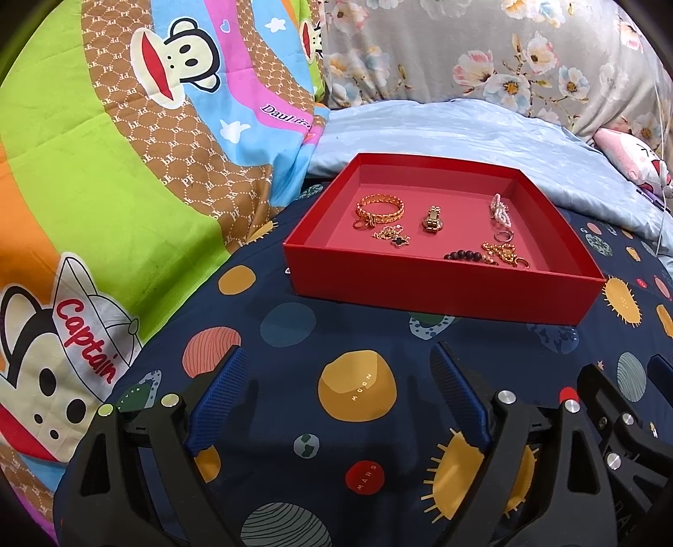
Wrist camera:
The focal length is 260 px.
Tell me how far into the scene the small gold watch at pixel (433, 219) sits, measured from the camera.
254 mm
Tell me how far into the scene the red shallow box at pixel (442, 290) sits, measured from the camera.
155 mm
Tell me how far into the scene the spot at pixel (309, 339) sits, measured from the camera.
170 mm
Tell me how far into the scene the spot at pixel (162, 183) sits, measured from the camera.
221 mm
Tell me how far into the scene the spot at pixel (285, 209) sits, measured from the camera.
335 mm
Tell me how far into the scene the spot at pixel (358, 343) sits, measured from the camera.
163 mm
